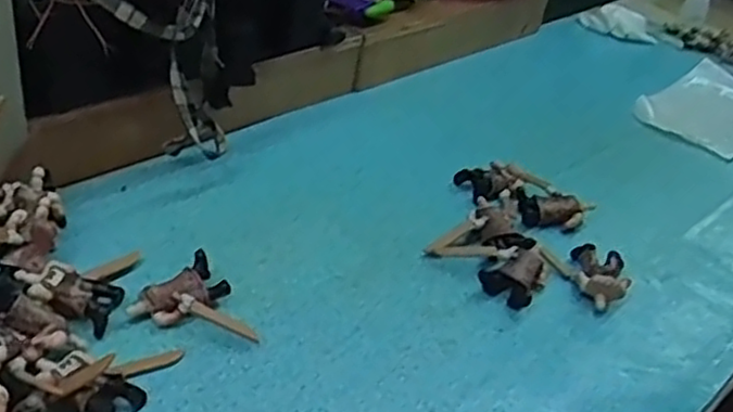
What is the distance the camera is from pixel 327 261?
0.533 meters

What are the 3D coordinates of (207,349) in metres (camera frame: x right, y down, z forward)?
(-0.095, 0.086, 0.446)

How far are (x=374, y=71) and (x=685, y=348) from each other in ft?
1.344

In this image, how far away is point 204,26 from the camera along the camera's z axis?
0.537 meters

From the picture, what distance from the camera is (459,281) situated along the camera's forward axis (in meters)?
0.544

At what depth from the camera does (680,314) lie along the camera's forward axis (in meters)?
0.561

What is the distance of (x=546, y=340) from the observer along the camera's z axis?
50.5 centimetres

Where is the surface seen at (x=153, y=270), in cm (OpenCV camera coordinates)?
(-14.1, 4.3, 49.4)

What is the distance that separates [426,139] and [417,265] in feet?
0.659

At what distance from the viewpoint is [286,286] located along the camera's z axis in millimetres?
503

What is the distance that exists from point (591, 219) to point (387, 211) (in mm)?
170

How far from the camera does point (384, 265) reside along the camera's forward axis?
542 millimetres

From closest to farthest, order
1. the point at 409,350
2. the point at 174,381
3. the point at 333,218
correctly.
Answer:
the point at 174,381, the point at 409,350, the point at 333,218

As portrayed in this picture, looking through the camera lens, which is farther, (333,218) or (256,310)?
(333,218)

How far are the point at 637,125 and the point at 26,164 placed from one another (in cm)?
61.8

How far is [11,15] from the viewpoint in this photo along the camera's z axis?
1.463 ft

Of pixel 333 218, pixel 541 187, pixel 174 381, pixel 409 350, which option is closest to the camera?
pixel 174 381

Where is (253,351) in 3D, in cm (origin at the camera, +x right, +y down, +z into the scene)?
(-6.8, 8.7, 44.8)

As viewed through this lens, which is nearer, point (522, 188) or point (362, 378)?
point (362, 378)

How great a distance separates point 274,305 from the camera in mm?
488

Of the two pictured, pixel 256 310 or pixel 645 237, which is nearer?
pixel 256 310

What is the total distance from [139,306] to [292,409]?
0.375 ft

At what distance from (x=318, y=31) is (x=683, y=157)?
40.1 centimetres
